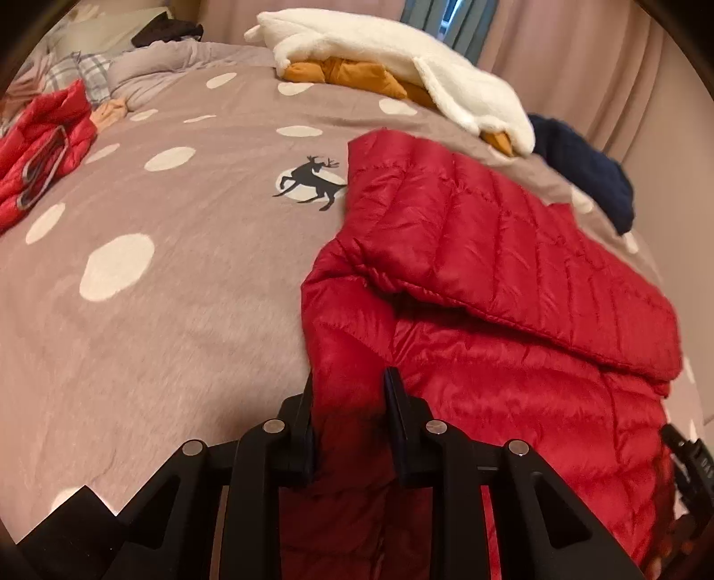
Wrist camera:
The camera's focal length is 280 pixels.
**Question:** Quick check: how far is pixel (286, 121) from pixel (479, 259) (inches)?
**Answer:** 14.9 in

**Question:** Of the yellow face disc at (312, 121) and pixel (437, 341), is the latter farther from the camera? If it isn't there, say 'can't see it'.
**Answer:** can't see it

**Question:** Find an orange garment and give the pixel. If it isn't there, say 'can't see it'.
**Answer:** (348, 74)

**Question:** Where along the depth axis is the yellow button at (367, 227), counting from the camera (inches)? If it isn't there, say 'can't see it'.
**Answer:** can't see it

